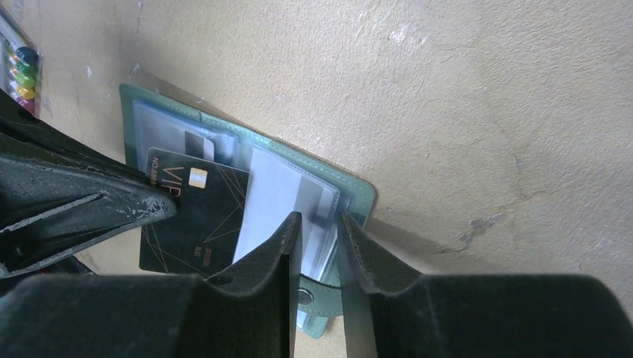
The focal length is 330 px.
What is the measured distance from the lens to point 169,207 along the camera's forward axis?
0.176 meters

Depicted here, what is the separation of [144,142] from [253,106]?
0.085m

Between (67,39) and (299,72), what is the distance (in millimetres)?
190

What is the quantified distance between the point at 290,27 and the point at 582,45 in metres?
0.103

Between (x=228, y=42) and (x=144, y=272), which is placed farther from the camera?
(x=144, y=272)

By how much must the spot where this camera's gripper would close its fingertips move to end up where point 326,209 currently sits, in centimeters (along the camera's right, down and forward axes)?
(0.3, -0.3, 0.6)

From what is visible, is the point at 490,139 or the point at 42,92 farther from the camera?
the point at 42,92

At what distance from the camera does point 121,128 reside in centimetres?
22.5

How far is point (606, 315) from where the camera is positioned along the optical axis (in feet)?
0.102

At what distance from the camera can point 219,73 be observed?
16.4 centimetres

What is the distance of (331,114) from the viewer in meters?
0.141

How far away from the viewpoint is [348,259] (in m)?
0.096

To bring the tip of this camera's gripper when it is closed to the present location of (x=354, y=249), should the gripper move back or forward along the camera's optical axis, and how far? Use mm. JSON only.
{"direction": "back", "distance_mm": 53}

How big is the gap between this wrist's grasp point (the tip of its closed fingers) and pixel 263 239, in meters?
0.049

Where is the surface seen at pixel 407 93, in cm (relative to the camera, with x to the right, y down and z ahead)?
(3.2, -3.4, 12.2)

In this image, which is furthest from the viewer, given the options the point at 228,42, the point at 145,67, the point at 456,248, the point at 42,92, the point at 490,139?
the point at 42,92

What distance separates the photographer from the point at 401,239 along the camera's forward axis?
145mm

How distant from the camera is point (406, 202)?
0.451 ft

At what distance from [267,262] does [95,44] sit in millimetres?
210

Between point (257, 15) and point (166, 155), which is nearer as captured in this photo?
point (257, 15)

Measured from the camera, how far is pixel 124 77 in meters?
0.204

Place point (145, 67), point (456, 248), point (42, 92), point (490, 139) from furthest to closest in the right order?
point (42, 92)
point (145, 67)
point (456, 248)
point (490, 139)

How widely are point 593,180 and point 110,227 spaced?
211 mm

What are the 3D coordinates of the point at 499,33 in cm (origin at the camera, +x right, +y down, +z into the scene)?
(5.6, -4.8, 10.2)

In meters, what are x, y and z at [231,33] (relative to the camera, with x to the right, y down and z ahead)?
(-0.043, -0.072, 0.152)

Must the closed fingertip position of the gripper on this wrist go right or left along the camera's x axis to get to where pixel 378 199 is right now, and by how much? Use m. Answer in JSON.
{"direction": "right", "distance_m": 0.026}

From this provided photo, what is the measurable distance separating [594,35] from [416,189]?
0.238ft
